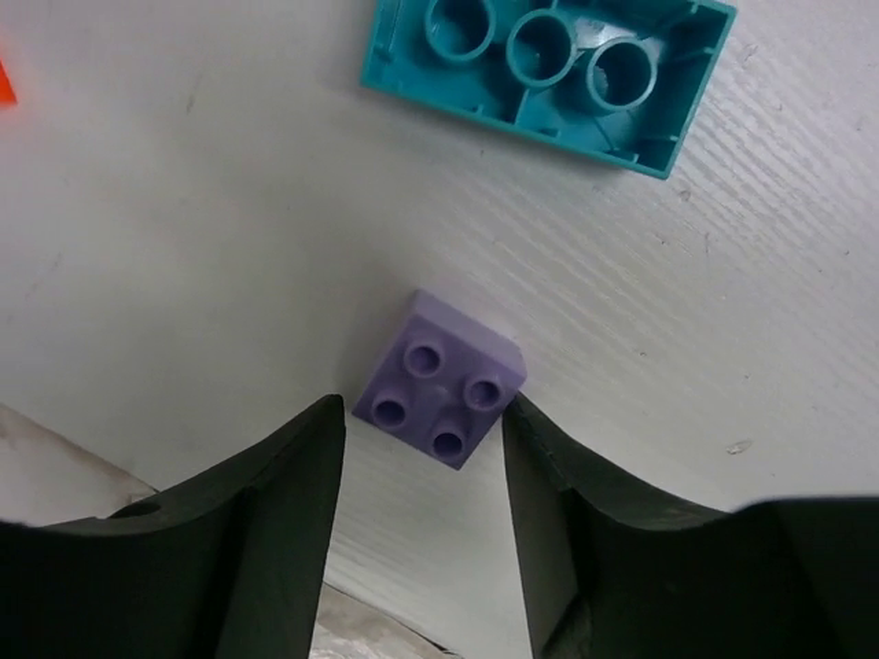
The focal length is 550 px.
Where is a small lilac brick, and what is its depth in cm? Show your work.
Position in the image: (440, 398)
Edges: (411, 445), (477, 323)
Apparent size = √((477 - 411)² + (445 - 323)²) = 139 px
Real size ≈ 3.4 cm
Depth = focal length · real size / apparent size = 550 · 3.4 / 139 = 13.5 cm
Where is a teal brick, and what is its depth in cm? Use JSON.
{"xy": [550, 66], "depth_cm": 10.5}
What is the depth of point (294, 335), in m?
0.146
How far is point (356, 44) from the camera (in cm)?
12.0
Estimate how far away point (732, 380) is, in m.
0.146
